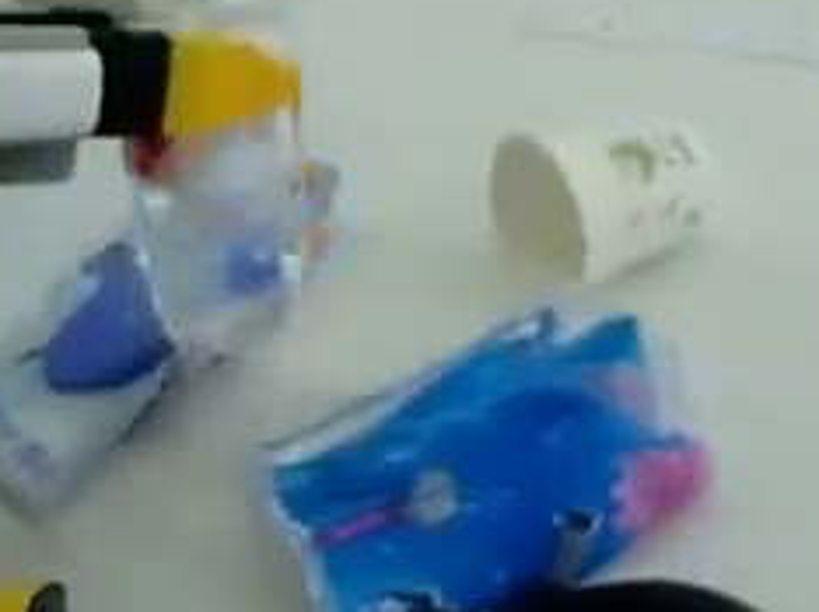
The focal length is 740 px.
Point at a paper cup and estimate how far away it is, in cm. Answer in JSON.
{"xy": [600, 197], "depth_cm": 26.2}
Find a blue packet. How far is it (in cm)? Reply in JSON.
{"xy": [488, 477], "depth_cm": 22.1}
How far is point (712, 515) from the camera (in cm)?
22.1
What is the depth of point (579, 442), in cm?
22.5
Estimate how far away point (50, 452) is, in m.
0.258
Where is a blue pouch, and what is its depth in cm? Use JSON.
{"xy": [78, 361], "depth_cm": 29.9}
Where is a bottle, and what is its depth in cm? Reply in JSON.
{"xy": [218, 180], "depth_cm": 20.7}
